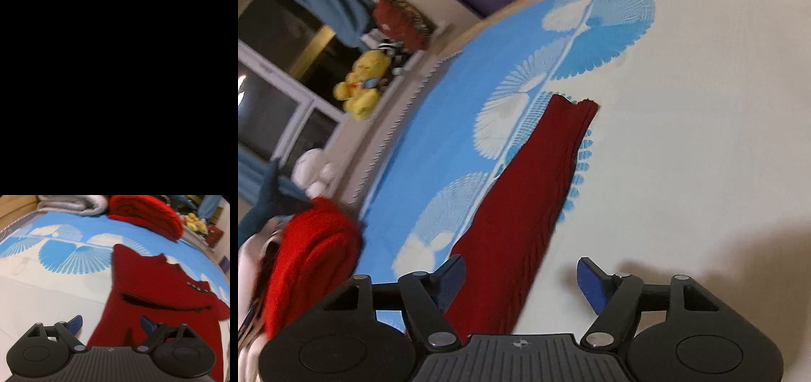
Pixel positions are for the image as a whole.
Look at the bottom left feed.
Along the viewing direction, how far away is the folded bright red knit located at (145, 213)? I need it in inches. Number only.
20.9
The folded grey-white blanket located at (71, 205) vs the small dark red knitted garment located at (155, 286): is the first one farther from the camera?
Yes.
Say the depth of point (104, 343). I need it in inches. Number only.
6.7
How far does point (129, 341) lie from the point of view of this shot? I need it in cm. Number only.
17.9
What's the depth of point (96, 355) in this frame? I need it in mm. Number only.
53
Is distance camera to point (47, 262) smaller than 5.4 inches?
No.
